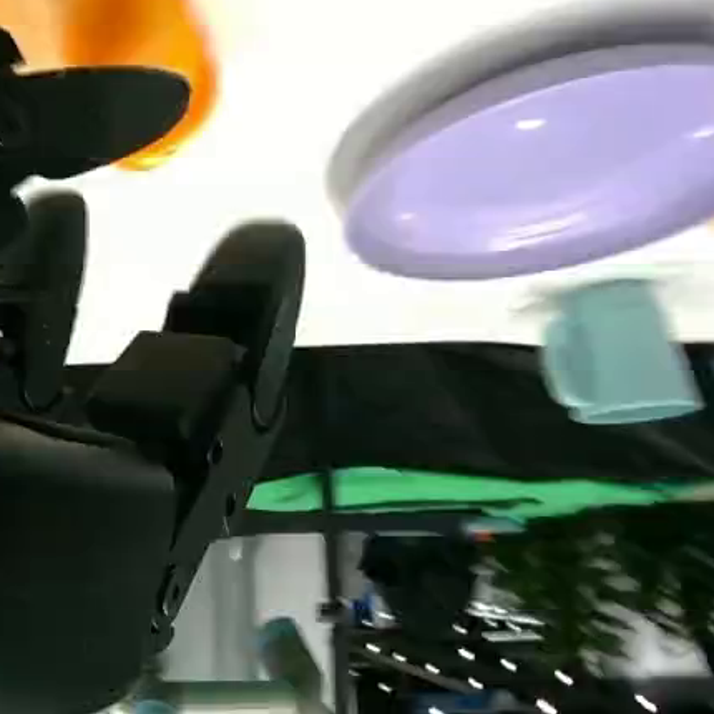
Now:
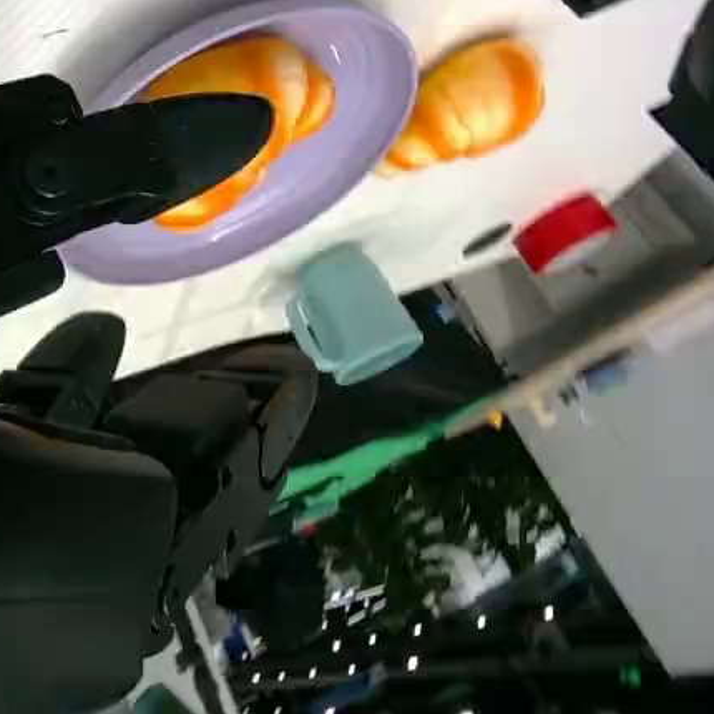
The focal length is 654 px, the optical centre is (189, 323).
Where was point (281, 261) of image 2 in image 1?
[553, 280]
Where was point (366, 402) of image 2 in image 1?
[594, 440]
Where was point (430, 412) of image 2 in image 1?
[671, 473]
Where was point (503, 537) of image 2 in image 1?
[706, 628]
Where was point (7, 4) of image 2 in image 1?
[380, 17]
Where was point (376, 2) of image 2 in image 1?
out of view
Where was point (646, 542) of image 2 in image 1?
out of view
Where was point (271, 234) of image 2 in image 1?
[557, 259]
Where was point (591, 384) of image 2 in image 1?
out of view
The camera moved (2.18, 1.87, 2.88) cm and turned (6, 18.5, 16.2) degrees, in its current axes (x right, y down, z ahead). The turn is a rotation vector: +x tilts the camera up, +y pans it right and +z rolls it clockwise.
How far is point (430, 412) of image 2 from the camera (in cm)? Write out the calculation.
In image 1: (671, 473)
Lens distortion: too large to triangulate
Estimated depth ≈ 107.3 cm
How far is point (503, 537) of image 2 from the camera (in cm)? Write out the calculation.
In image 1: (706, 628)
Lens distortion: small
Corrected for the turn = (706, 628) rotated by (-6, -18.5, -16.2) degrees = (499, 539)
Parallax in x = 499 − 503 = -4 px, too small to triangulate
Estimated depth ≈ 361.5 cm
